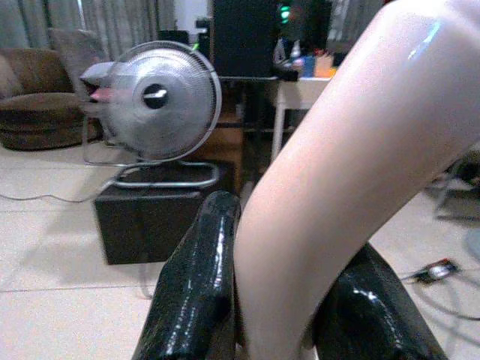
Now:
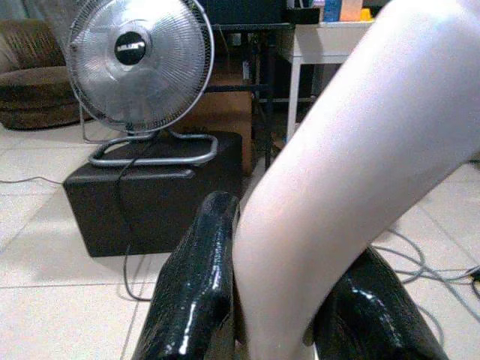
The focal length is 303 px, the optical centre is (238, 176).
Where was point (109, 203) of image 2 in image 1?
[129, 218]
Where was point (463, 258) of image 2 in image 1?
[409, 264]
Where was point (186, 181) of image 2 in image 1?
[194, 200]
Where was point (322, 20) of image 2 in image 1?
[300, 77]
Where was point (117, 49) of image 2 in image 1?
[143, 96]
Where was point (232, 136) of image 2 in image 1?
[226, 164]
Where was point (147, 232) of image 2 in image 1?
[158, 244]
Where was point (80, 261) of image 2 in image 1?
[99, 268]
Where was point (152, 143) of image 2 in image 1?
[164, 169]
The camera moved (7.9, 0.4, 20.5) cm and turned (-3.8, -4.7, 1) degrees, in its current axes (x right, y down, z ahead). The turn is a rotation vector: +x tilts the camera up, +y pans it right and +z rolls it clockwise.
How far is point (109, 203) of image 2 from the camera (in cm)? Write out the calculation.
In image 1: (129, 218)
Lens distortion: small
With the camera's turn undone = (129, 218) rotated by (3.8, 4.7, -1) degrees = (158, 198)
Shift in x = 158 − 109 = 49 px
Pixels from centre = 158 − 238 = -80 px
Depth = (focal length × move right − pixels from centre × move ahead) / shift = (303 × 7.9 − (-80) × 20.5) / 49 = (2393.7 − (-1640)) / 49 = 4033.7 / 49 = 82.3 cm
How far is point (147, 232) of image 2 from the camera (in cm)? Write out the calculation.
In image 1: (158, 244)
Lens distortion: small
With the camera's turn undone = (158, 244) rotated by (3.8, 4.7, -1) degrees = (186, 223)
Shift in x = 186 − 147 = 39 px
Pixels from centre = 186 − 238 = -52 px
Depth = (focal length × move right − pixels from centre × move ahead) / shift = (303 × 7.9 − (-52) × 20.5) / 39 = (2393.7 − (-1066)) / 39 = 3459.7 / 39 = 88.7 cm
